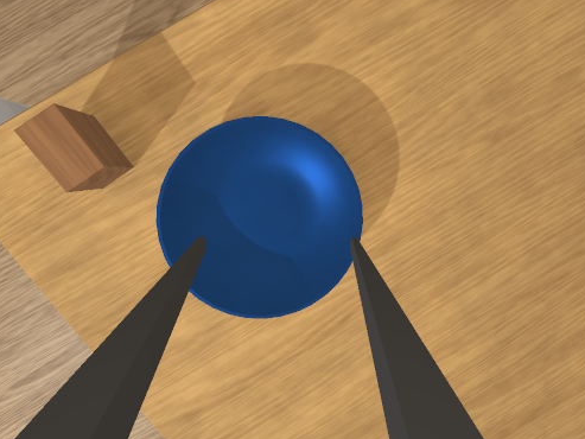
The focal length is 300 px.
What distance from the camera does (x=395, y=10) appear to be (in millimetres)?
274

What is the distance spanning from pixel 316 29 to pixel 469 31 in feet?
0.489

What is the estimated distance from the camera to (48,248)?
0.914 ft

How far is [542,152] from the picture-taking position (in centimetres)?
31.1

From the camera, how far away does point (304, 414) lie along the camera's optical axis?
0.333 metres

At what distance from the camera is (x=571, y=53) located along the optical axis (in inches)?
11.69

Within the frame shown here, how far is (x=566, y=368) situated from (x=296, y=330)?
1.101ft

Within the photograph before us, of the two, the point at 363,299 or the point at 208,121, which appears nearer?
the point at 363,299

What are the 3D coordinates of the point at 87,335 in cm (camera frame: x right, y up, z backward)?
(-19.8, -11.2, -29.5)

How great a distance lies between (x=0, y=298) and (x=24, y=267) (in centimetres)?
91.5

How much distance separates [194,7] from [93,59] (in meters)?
0.315

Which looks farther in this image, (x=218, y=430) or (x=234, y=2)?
(x=218, y=430)

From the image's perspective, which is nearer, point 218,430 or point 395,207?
point 395,207

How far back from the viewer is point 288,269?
11.59 inches

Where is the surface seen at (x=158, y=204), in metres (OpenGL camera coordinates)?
(-0.108, 0.012, -0.245)

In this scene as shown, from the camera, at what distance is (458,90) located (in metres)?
0.292

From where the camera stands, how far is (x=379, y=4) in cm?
27.2
